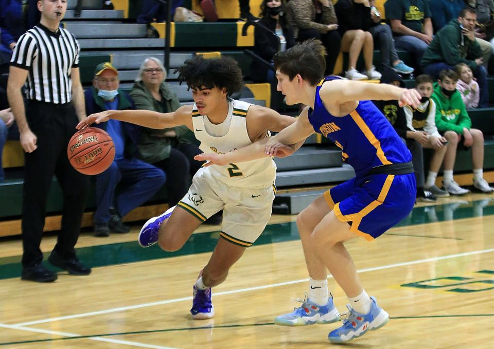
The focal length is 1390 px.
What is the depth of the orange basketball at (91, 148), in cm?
868.5
